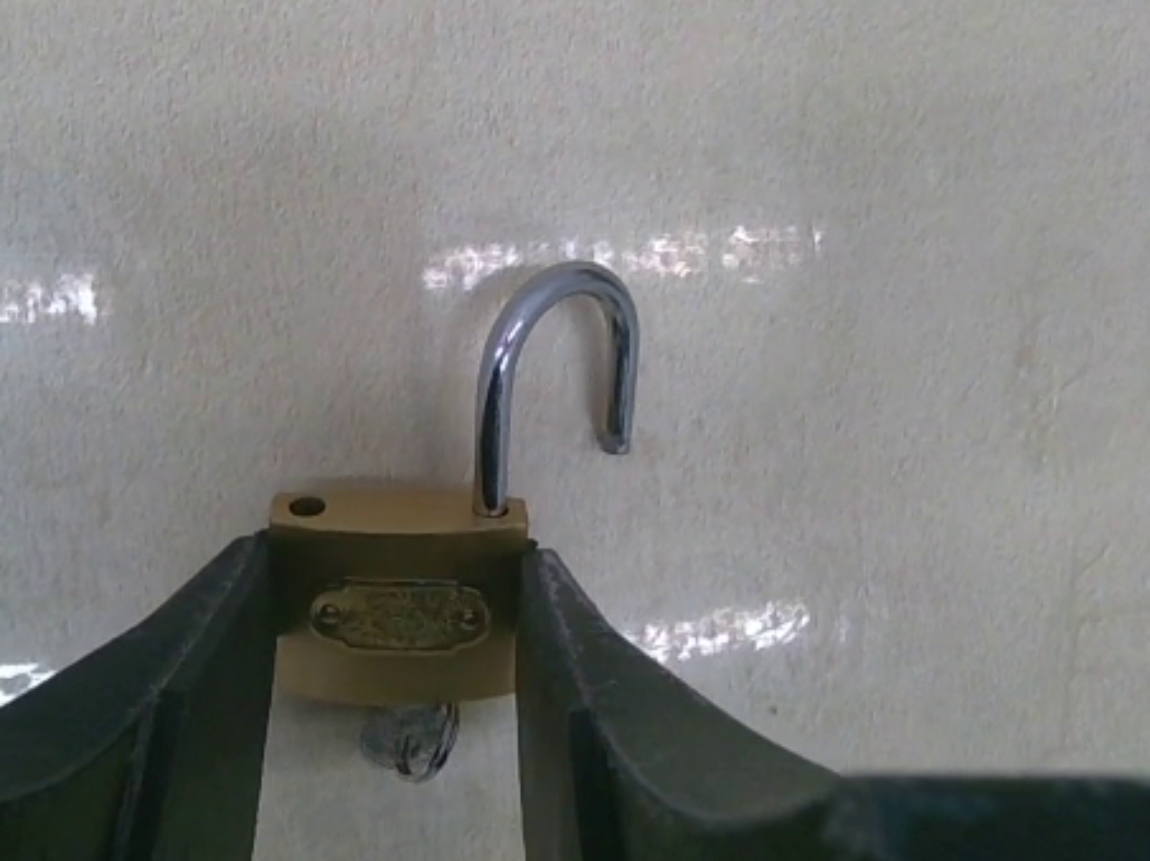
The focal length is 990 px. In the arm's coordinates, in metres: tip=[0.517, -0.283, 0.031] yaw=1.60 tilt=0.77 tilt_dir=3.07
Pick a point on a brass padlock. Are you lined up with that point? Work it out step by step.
Brass padlock: at (397, 577)
Where the gripper would land if lowered vertically: (395, 565)
Error right in the picture ≈ 0.000 m
Error up in the picture ≈ 0.000 m
Picture right, in the arm's axes = (cos(yaw), sin(yaw)) = (cos(1.60), sin(1.60)) = (-0.029, 1.000)
Picture up, in the arm's axes = (-sin(yaw), cos(yaw)) = (-1.000, -0.029)
Move = error right · picture right + error up · picture up = 0.000 · (-0.029, 1.000) + 0.000 · (-1.000, -0.029) = (0.000, 0.000) m
Goal = tip + move = (0.517, -0.283) + (0.000, 0.000) = (0.517, -0.283) m
Length of the move = √(0.000² + 0.000²) = 0.000 m
Lined up (within 0.02 m)? 0.000 < 0.02, so yes
